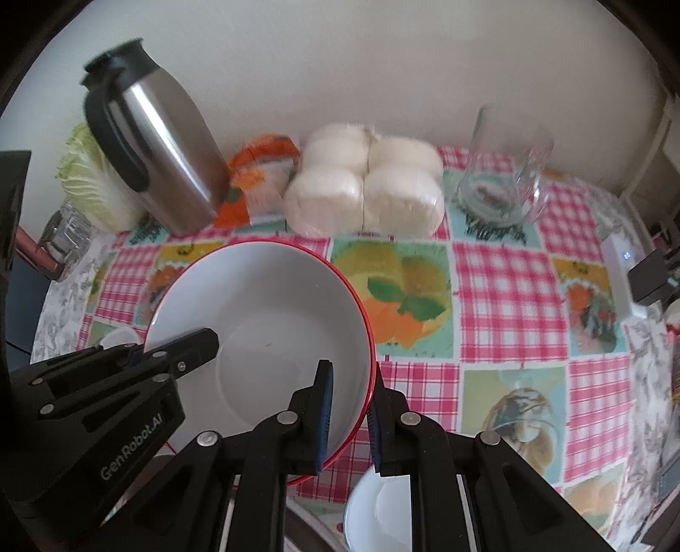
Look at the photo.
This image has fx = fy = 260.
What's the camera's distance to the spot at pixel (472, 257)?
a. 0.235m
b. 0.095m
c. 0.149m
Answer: a
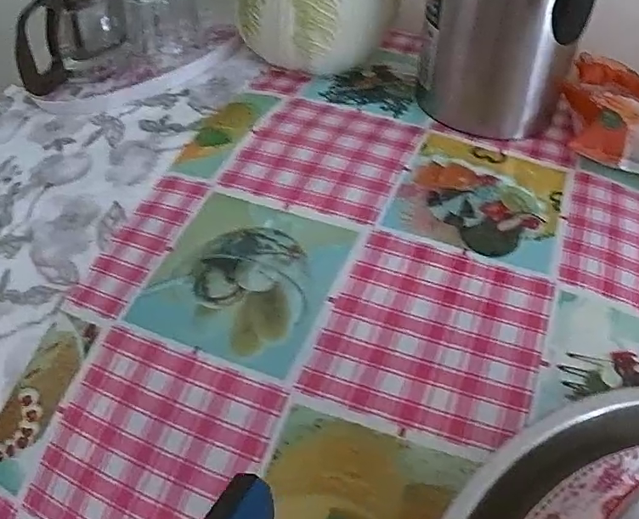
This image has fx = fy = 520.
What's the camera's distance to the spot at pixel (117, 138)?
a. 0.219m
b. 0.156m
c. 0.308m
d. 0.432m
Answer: d
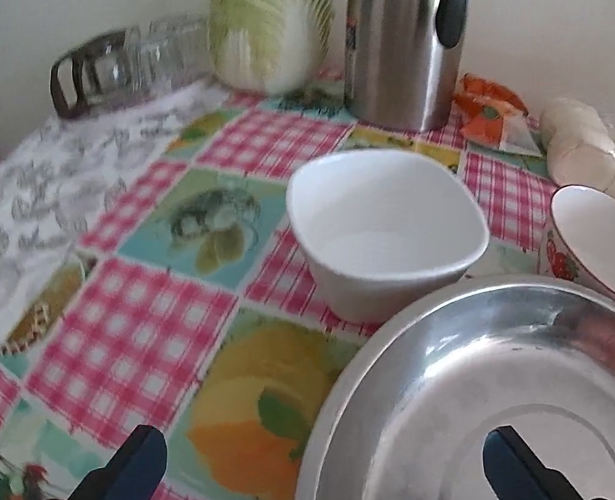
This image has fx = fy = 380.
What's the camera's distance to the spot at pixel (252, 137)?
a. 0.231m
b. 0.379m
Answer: b
